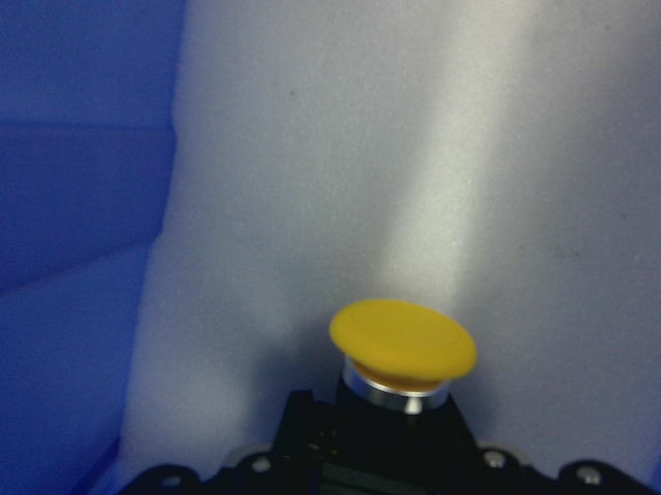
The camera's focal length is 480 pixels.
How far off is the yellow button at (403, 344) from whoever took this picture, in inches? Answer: 5.1 in
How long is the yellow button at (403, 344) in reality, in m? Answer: 0.041 m
